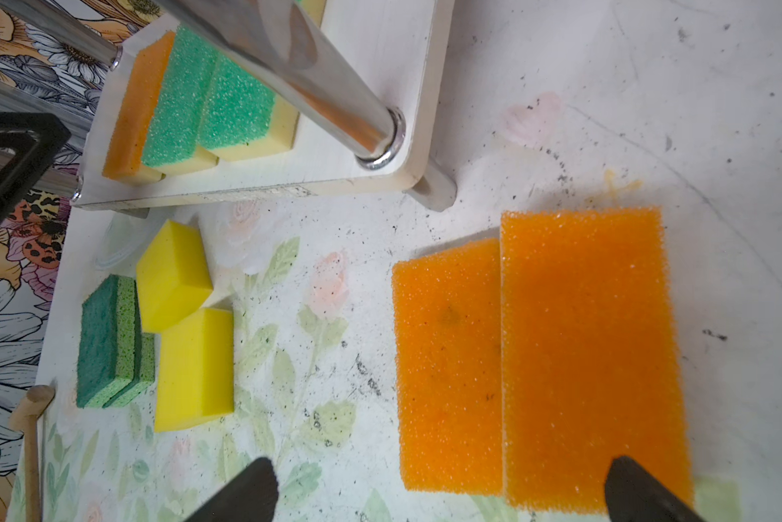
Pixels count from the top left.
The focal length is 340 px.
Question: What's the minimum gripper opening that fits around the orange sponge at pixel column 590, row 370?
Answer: 67 millimeters

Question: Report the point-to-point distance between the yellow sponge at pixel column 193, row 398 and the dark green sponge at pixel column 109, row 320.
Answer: 168 millimeters

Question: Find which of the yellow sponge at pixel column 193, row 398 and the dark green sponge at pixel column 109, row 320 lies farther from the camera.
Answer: the dark green sponge

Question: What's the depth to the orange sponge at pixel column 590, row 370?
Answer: 136 millimeters

